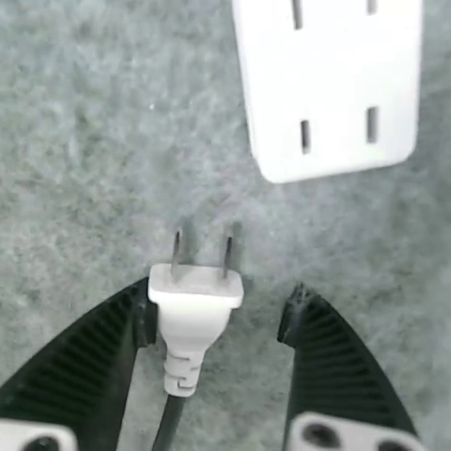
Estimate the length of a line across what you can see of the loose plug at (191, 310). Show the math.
Physical span ≈ 2.2 cm
Opposite edges: (158, 317), (241, 302)
Span in the image = sqrt((241 - 158)^2 + (317 - 302)^2) = 84 px
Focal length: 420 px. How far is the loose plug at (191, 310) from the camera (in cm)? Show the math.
Depth = focal length * physical span / span in the image = 420 * 2.2 / 84 = 11.0 cm
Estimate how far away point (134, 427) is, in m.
0.147
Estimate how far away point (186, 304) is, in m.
0.108
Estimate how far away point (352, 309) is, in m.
0.121
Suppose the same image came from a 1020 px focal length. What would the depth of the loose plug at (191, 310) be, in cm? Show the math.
Depth = focal length * physical span / span in the image = 1020 * 2.2 / 84 = 26.7 cm
